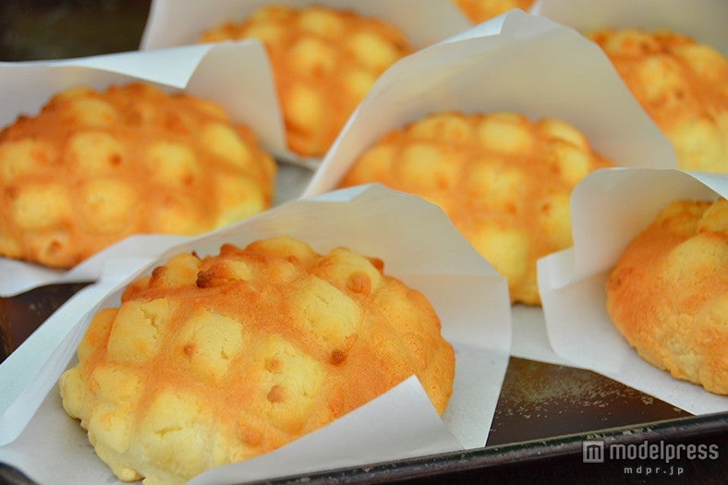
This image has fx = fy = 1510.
The golden brown bread bun near (246,357) appears at a camera distance of 0.45 metres.
Measured end to end, the golden brown bread bun near (246,357) is approximately 0.12 metres.
From where the picture was taken, the white paper wrapper near (504,84) is about 0.57 metres away.
